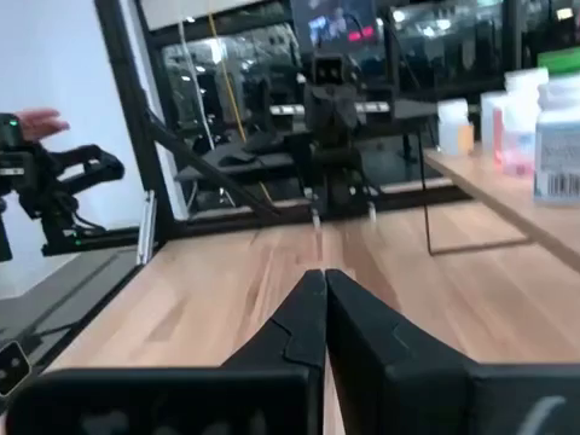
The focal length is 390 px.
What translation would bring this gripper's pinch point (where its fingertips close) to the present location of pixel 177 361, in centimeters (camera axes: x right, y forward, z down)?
(-13.0, 29.9, 13.3)

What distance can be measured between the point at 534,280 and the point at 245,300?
34.6cm

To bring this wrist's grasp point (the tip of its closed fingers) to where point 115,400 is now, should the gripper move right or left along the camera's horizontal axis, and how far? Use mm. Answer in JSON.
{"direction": "left", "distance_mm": 27}

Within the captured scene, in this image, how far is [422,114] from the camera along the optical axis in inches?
42.00

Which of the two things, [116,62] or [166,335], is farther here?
[116,62]

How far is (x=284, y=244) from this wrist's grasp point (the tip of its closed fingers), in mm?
563

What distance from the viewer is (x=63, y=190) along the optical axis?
2.597 feet

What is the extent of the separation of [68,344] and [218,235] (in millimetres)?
351

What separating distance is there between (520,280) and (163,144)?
0.62m

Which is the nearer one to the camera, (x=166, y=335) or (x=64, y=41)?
(x=166, y=335)

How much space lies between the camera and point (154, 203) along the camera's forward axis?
759 mm

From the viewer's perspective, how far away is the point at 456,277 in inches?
18.81

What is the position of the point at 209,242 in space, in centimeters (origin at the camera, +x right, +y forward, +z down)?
(-15.2, 74.1, 4.7)

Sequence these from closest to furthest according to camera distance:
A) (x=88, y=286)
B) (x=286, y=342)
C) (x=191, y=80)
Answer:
(x=286, y=342)
(x=88, y=286)
(x=191, y=80)

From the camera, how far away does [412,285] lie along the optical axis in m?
0.48

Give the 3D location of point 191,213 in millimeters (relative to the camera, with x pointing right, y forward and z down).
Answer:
(-217, 863, -9)

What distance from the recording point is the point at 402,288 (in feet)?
1.55

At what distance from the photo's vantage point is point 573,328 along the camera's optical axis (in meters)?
0.36

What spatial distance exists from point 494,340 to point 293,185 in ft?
2.68

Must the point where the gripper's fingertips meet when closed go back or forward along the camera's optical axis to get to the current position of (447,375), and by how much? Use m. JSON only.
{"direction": "back", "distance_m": 0.069}

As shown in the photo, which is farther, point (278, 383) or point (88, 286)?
point (88, 286)

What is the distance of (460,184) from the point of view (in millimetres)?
375

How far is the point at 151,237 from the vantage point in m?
0.73

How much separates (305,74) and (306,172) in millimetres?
533

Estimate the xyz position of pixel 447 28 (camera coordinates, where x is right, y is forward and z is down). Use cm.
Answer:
(117.4, 288.9, -140.9)

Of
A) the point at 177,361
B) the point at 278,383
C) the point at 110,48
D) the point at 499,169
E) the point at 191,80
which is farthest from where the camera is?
the point at 191,80

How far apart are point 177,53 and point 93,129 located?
118.6 cm
